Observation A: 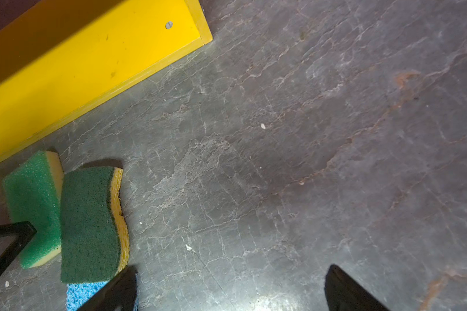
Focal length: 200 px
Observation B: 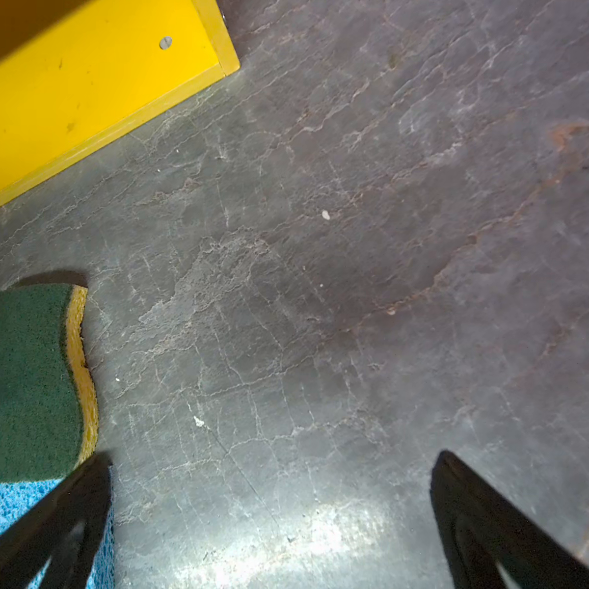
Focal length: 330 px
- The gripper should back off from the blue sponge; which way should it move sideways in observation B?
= right
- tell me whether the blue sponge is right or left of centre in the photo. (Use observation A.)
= left
